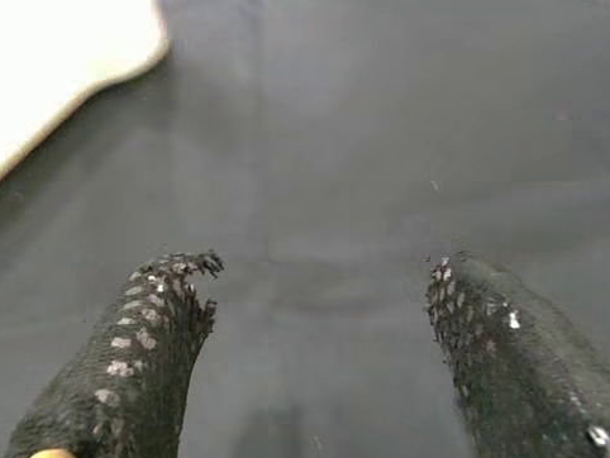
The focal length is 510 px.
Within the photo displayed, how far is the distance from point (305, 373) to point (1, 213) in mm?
163

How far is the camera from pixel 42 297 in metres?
0.195

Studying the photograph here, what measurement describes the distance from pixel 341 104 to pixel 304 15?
81 millimetres

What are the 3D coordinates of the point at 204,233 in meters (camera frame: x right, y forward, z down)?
(-0.040, 0.205, 0.002)

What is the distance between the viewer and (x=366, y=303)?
0.177 meters

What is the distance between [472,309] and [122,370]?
54 millimetres

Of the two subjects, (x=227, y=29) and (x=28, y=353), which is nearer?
(x=28, y=353)

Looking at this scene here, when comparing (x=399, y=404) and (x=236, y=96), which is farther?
(x=236, y=96)

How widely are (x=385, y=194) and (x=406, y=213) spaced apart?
0.49 inches

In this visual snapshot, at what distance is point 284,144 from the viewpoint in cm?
23.0

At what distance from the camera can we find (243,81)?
260 mm

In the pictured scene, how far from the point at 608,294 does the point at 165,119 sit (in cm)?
19.8

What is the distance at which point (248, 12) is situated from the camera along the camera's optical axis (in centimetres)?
30.0

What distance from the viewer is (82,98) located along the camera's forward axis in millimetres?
262

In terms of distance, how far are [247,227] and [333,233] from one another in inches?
1.37

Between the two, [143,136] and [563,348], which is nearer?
[563,348]

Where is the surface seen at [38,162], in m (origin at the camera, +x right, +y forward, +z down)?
(-0.132, 0.246, -0.033)

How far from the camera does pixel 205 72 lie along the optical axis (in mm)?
269

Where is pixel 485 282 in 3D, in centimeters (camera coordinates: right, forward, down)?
(2.8, 8.3, 0.8)

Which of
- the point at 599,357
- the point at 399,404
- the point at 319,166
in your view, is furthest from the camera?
the point at 319,166

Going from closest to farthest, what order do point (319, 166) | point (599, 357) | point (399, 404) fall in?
point (599, 357) < point (399, 404) < point (319, 166)

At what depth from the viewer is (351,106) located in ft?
0.773

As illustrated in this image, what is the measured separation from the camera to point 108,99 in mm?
266
